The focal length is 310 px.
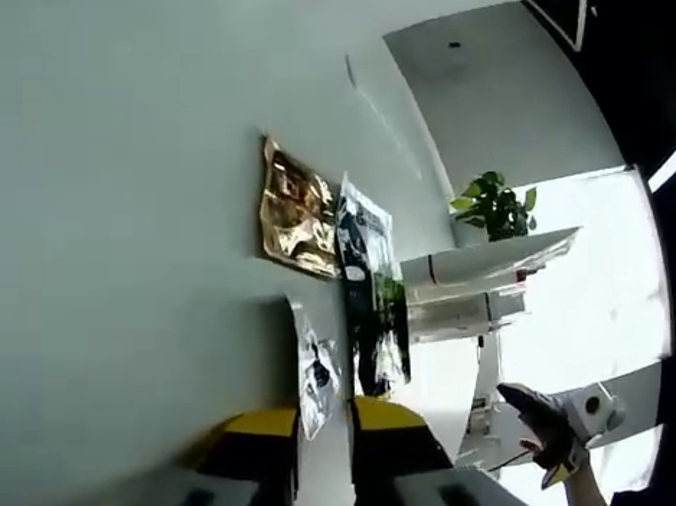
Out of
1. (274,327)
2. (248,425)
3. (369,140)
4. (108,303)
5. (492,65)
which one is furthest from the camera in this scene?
(492,65)

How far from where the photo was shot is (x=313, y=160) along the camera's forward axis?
0.185m

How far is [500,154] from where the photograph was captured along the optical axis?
2360 mm

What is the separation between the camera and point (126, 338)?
66 mm

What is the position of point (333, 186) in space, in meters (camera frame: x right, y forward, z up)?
(-0.003, 0.201, 0.045)

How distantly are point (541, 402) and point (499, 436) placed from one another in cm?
236.4

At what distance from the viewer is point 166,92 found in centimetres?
9.1

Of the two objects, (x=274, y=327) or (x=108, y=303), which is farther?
(x=274, y=327)

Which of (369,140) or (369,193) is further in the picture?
(369,140)

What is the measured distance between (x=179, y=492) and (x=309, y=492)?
0.093 m

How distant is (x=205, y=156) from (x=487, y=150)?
285.2 cm

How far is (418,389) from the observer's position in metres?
0.295

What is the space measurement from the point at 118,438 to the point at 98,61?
11.9 centimetres

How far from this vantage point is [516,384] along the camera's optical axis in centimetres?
32.6

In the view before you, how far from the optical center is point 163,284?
81 mm

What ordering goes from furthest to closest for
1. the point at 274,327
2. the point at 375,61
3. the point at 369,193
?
the point at 375,61
the point at 369,193
the point at 274,327

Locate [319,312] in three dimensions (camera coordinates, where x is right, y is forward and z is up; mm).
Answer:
(-10, 156, -31)

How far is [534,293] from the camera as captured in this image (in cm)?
214.0

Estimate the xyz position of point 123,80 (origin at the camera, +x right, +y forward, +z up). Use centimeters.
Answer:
(-7.4, 7.3, 6.1)

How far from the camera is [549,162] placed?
7.040ft

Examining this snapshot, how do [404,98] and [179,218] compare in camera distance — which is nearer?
[179,218]

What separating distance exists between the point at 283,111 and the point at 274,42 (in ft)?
0.214

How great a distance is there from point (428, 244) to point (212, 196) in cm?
43.3
